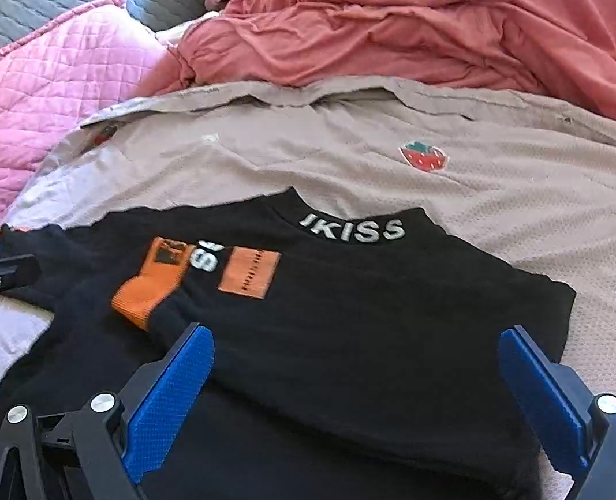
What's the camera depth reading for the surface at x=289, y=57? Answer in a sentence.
It's roughly 534 mm from the lens.
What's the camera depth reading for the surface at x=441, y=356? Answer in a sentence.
It's roughly 215 mm from the lens.
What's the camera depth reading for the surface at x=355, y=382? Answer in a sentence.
It's roughly 214 mm from the lens.
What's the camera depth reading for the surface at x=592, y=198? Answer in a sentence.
It's roughly 295 mm from the lens.
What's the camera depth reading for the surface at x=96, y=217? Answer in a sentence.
It's roughly 412 mm from the lens.
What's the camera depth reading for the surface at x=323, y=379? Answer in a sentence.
It's roughly 219 mm from the lens.
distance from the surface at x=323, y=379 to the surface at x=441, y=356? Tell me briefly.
Looks like 79 mm.
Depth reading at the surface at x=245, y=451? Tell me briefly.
Maybe 189 mm.
